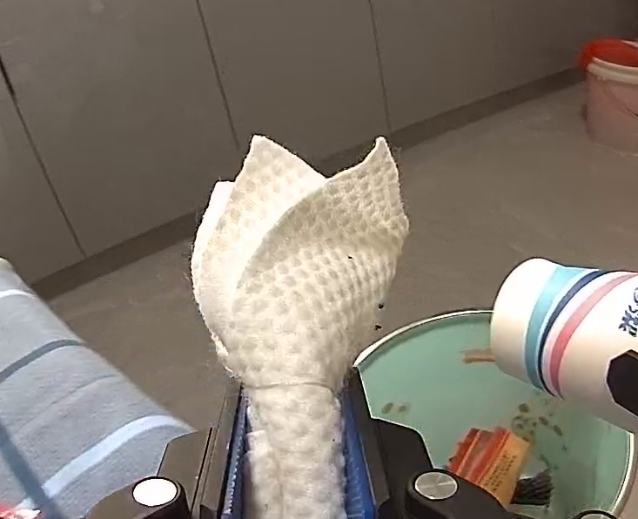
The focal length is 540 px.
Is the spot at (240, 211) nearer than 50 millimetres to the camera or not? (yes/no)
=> no
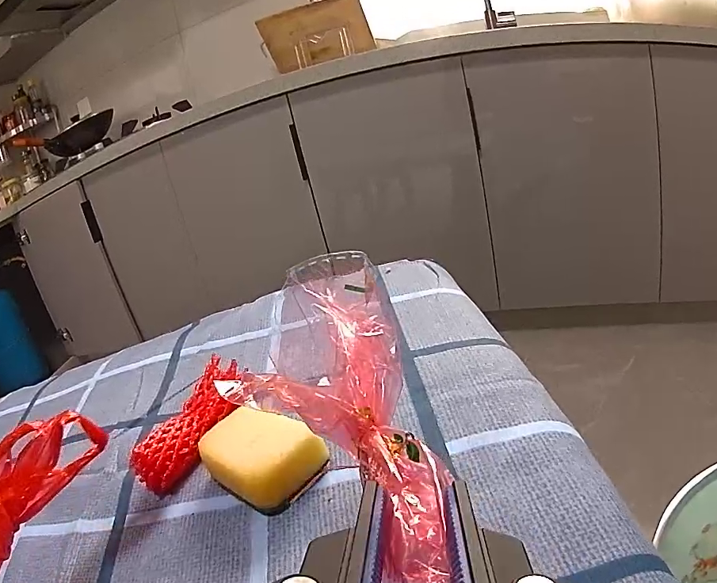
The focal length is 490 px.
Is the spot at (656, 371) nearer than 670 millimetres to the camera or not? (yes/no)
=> no
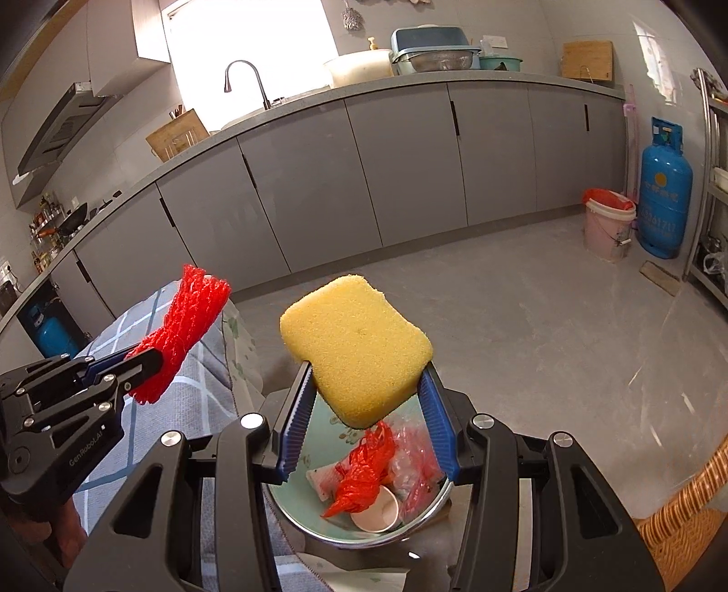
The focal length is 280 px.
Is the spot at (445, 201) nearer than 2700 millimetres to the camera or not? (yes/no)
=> yes
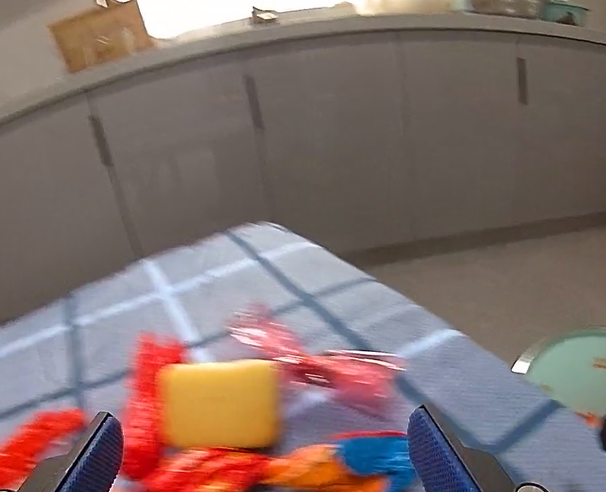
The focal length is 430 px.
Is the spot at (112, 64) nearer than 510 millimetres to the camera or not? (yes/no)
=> no
